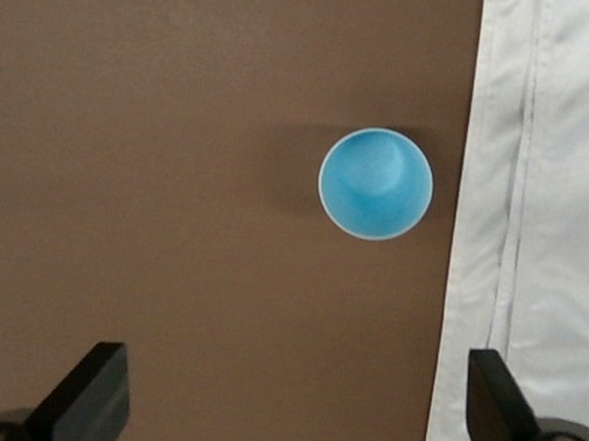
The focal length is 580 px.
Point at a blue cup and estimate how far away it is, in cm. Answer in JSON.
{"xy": [375, 183], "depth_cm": 47.2}
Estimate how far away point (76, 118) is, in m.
0.474
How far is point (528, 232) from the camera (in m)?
0.476
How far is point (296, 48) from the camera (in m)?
0.461
